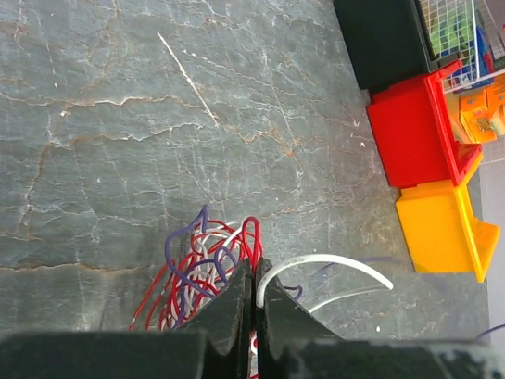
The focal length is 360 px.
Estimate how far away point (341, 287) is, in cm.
34.7
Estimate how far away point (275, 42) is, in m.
0.314
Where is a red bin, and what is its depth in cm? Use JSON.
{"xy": [419, 148], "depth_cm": 39.8}
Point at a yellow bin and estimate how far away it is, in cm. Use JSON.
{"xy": [448, 241], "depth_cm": 42.0}
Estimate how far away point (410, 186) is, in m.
0.437
